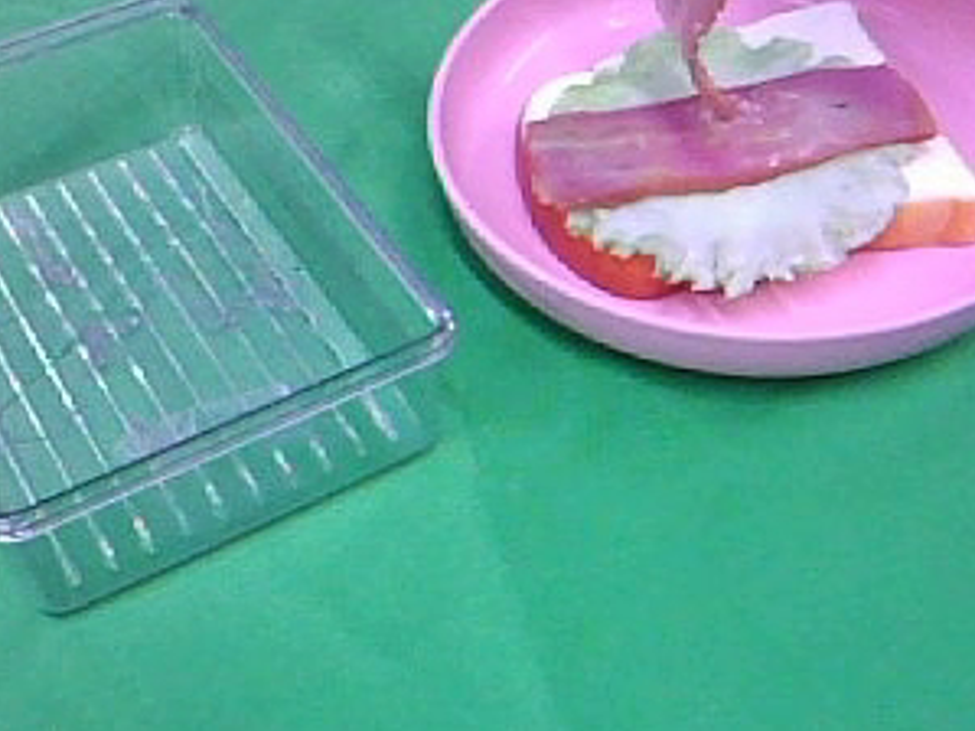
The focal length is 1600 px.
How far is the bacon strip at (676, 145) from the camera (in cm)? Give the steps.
True size ≈ 12.6 cm
Opposite edges: (531, 170), (923, 103)
Apparent size = sqrt((923 - 531)^2 + (170 - 103)^2) = 398 px
Depth = focal length * true size / apparent size = 1600 * 12.6 / 398 = 50.7 cm
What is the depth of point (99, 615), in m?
0.431
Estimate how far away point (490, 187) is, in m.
0.522
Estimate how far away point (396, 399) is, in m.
0.449
